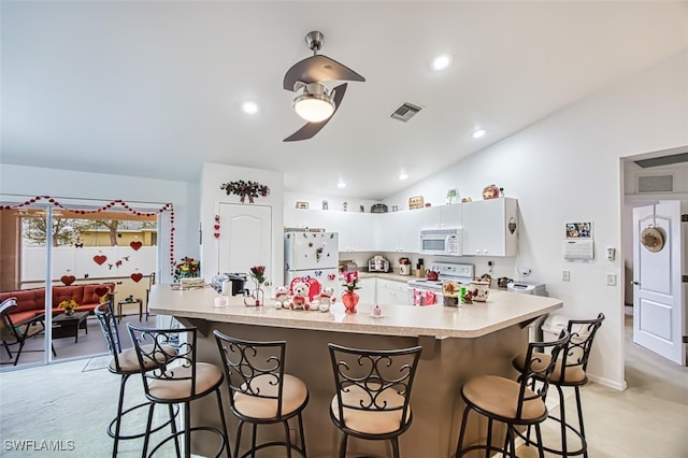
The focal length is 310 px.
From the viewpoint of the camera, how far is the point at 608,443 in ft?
7.70

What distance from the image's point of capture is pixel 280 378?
1.51 m

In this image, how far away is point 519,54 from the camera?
2.65 meters

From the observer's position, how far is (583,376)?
6.66 ft

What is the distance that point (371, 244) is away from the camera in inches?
241

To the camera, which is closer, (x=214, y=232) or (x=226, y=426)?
(x=226, y=426)

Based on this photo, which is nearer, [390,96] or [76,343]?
[390,96]

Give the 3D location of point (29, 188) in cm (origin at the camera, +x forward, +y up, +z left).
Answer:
(390, 51, 399)

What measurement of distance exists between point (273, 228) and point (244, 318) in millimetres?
2736

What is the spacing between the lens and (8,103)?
105 inches

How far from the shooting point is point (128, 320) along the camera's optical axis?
4.80 metres

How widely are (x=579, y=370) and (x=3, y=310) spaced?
18.7 feet

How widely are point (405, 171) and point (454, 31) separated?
111 inches

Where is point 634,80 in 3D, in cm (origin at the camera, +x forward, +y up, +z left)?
(312, 151, -295)

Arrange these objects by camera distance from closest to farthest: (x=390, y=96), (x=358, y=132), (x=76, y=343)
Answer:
(x=390, y=96), (x=358, y=132), (x=76, y=343)

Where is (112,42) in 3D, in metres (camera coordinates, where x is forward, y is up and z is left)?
(2.16, 1.31, 1.63)

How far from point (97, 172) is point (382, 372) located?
4612 millimetres

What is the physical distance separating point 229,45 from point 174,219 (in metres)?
3.30

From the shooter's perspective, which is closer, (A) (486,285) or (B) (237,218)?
(A) (486,285)

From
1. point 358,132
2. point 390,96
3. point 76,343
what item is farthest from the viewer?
point 76,343

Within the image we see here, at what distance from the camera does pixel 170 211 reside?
472cm

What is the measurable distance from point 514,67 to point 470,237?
2.23 metres

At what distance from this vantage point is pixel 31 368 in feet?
12.5
